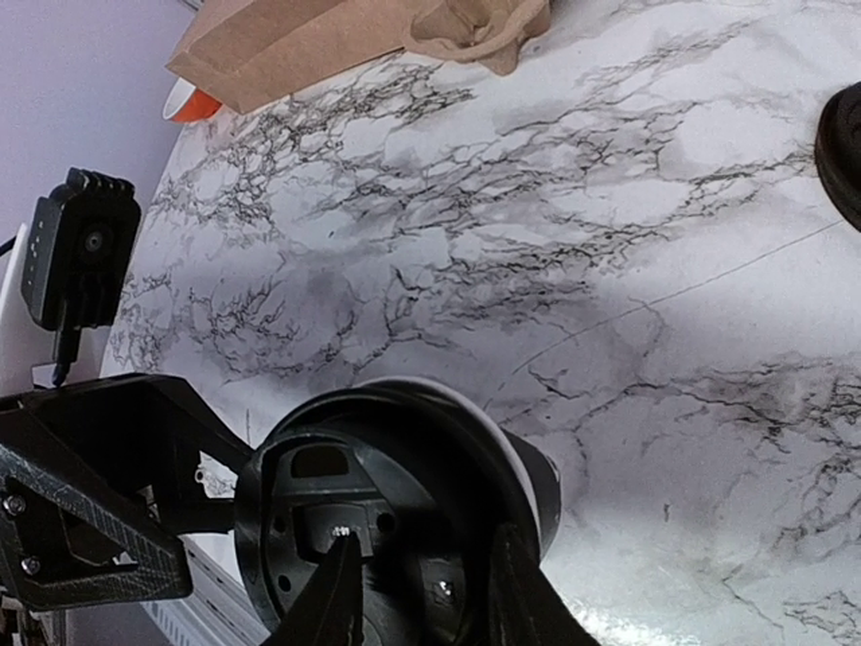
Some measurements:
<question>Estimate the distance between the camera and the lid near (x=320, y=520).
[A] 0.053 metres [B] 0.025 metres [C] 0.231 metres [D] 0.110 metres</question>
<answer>D</answer>
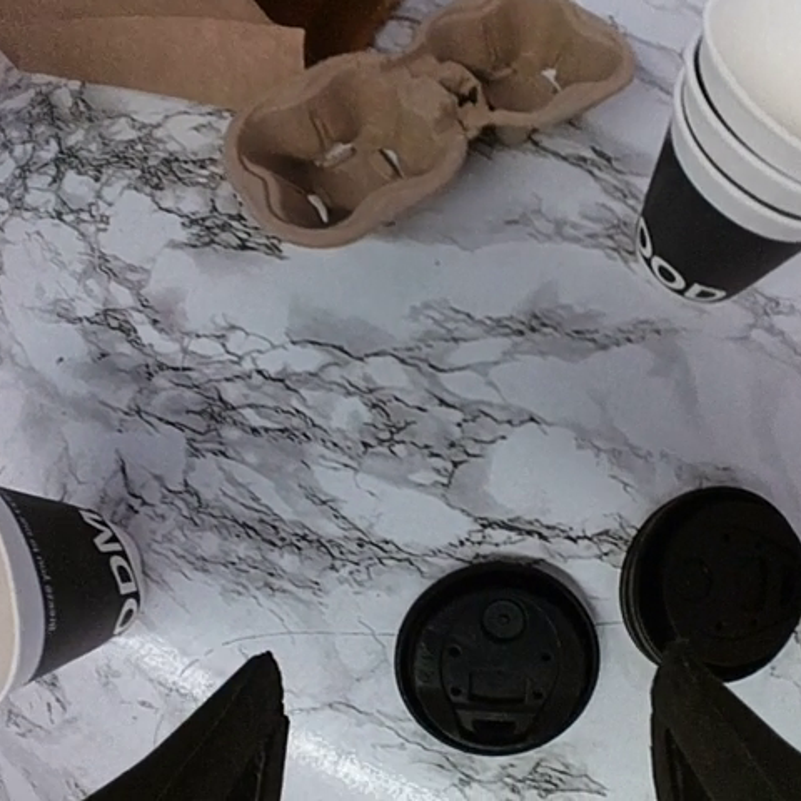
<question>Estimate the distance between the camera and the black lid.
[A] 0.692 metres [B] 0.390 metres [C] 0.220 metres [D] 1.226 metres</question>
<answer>C</answer>
